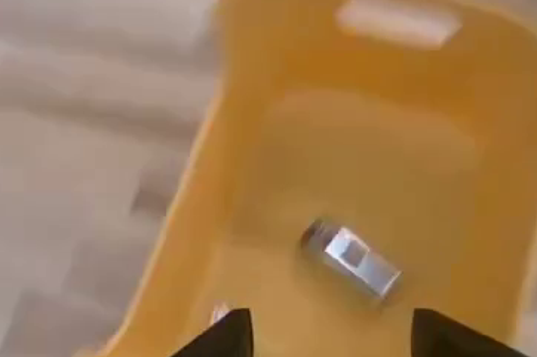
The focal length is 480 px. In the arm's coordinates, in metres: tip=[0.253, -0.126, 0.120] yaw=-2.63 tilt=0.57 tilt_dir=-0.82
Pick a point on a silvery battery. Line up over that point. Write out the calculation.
Silvery battery: pixel (333, 243)
Spot straight below the gripper: (356, 334)
Offset right in the picture: about -0.010 m
Offset up in the picture: about 0.045 m
Picture right, in the arm's axes = (cos(yaw), sin(yaw)) = (cos(-2.63), sin(-2.63)) = (-0.872, -0.490)
Picture up, in the arm's axes = (-sin(yaw), cos(yaw)) = (0.490, -0.872)
Move = offset right * picture right + offset up * picture up = -0.010 * (-0.872, -0.490) + 0.045 * (0.490, -0.872) = (0.031, -0.034) m
Target = tip + move = (0.253, -0.126) + (0.031, -0.034) = (0.284, -0.160) m
Distance to move = sqrt(0.031^2 + (-0.034)^2) = 0.046 m
Lined up before moving (within 0.02 m)? 0.046 >= 0.02, so no
